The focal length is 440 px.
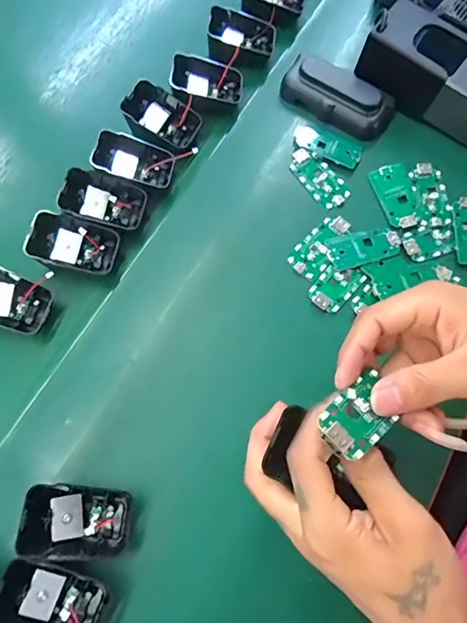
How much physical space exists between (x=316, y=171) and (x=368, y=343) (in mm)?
221

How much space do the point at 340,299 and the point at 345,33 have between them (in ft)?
0.981

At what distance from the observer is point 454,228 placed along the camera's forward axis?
1.290 feet

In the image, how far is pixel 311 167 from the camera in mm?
412

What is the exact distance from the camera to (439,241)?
1.285ft

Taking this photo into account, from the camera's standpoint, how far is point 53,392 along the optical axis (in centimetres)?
34.6

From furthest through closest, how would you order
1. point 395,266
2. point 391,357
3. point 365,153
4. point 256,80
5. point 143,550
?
1. point 256,80
2. point 365,153
3. point 395,266
4. point 143,550
5. point 391,357

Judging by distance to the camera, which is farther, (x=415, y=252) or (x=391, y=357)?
(x=415, y=252)

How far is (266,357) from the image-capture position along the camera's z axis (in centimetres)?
37.7

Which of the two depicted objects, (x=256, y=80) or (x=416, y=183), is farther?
(x=256, y=80)

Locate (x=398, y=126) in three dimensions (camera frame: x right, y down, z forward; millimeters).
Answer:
(163, -182, 436)

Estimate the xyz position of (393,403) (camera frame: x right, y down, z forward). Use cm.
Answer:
(8.7, 5.0, 24.1)

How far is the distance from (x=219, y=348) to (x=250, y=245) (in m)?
0.096

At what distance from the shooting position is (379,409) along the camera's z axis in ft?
0.791

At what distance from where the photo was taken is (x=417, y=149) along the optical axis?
0.420 m

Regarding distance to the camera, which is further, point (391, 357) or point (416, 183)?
point (416, 183)

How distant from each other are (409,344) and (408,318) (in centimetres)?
3.2

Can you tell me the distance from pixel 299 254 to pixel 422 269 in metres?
0.105

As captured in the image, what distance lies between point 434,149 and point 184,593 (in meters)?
0.436

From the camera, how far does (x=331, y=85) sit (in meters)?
0.416

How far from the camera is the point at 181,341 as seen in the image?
37.6 cm

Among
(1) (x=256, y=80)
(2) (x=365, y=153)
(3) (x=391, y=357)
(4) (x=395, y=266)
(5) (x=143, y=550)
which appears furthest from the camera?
(1) (x=256, y=80)

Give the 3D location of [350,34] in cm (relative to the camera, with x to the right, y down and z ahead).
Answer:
(12.4, -29.2, 46.8)
